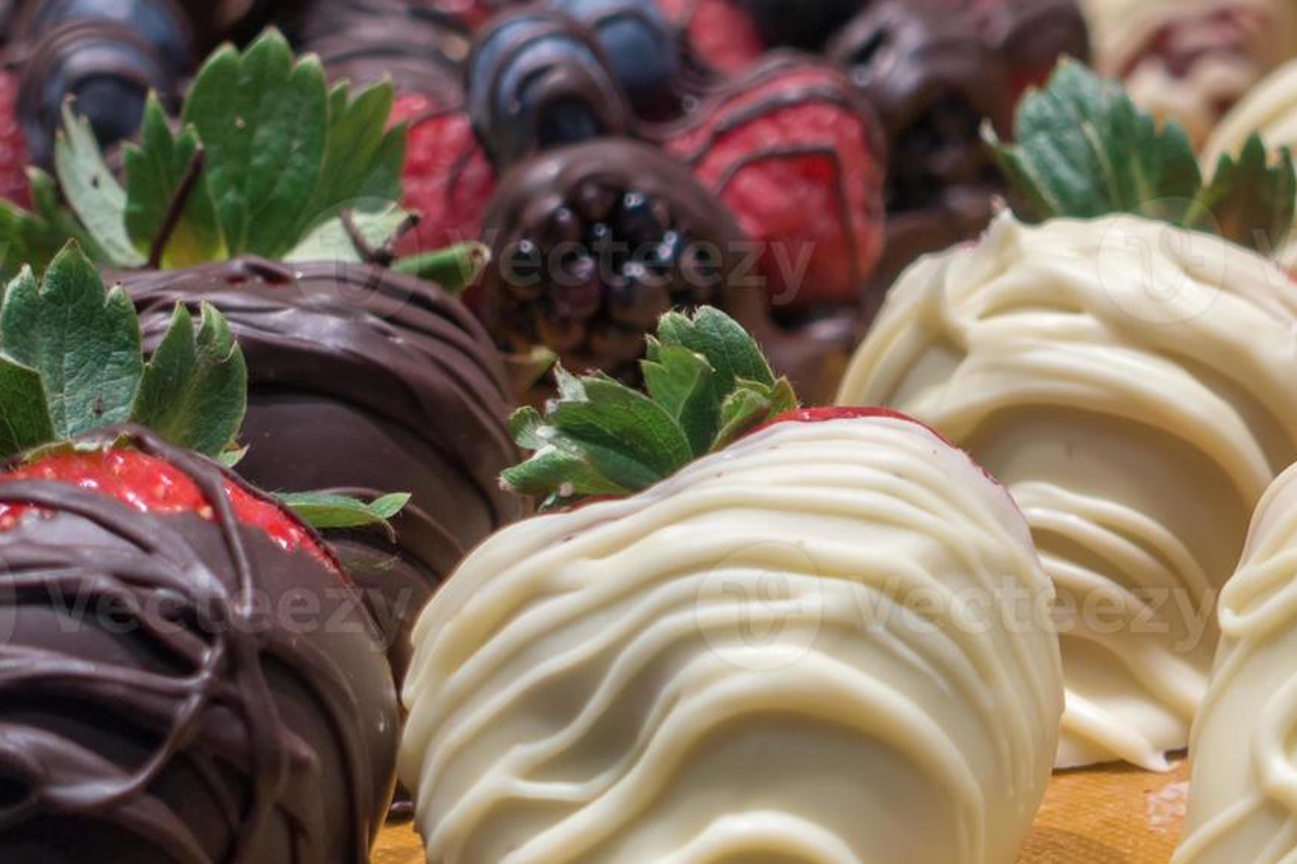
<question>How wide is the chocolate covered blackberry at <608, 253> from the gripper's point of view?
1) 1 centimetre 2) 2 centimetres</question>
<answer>2) 2 centimetres</answer>
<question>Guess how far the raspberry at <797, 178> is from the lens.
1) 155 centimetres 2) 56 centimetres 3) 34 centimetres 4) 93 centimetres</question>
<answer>3) 34 centimetres</answer>
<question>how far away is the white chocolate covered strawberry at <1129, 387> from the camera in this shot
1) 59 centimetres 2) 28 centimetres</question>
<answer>2) 28 centimetres</answer>
